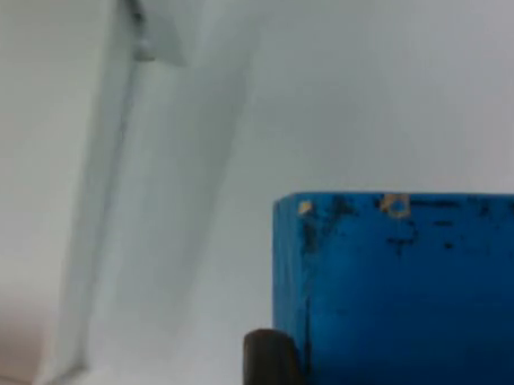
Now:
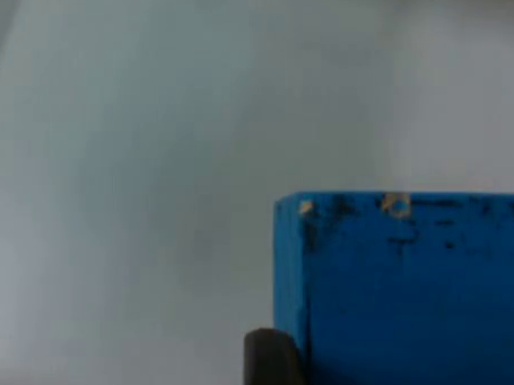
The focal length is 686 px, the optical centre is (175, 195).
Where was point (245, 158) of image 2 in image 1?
out of view
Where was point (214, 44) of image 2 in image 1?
out of view
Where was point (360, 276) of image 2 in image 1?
moved
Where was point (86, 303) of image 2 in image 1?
out of view
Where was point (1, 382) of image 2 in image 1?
out of view
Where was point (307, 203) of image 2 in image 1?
moved
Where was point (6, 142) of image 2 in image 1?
out of view
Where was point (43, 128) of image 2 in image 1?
out of view
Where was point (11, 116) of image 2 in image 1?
out of view
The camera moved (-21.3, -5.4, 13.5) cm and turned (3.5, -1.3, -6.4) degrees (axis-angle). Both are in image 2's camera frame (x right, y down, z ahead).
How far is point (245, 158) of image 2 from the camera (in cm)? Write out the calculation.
Same point in image 1: out of view, so can't triangulate
Depth by eye: about 23.4 cm
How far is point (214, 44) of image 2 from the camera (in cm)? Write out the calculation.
Same point in image 1: out of view, so can't triangulate
Depth by eye: about 24.1 cm
